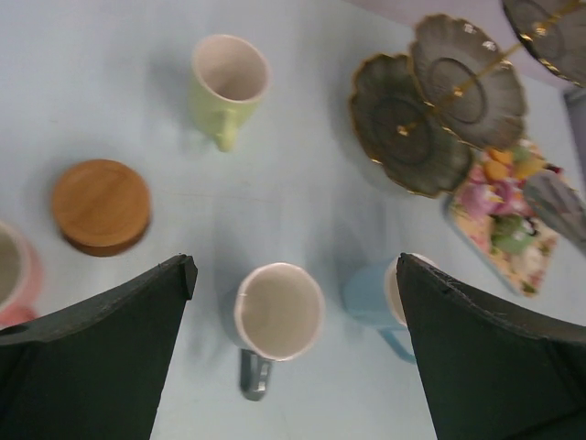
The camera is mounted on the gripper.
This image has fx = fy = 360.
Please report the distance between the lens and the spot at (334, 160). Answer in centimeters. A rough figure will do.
Approximately 52 centimeters.

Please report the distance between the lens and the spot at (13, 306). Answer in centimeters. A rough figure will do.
Approximately 26 centimeters.

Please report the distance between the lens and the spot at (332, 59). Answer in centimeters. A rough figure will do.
Approximately 56 centimeters.

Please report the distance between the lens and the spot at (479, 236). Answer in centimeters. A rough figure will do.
Approximately 59 centimeters.

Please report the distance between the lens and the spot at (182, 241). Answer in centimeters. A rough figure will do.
Approximately 40 centimeters.

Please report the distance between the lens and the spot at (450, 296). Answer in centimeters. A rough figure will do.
Approximately 10 centimeters.

